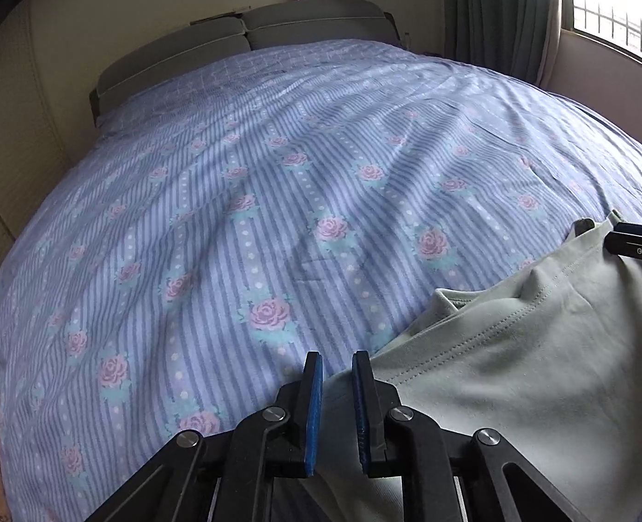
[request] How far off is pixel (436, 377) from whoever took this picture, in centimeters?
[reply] 11.0 cm
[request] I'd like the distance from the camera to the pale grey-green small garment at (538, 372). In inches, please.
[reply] 3.9 in
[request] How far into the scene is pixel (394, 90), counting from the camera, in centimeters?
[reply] 40.5 cm
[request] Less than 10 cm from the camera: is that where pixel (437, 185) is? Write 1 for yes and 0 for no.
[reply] 0
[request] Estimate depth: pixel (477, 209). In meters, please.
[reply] 0.176 m
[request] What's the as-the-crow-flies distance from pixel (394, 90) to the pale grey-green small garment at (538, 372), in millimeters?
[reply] 458 mm
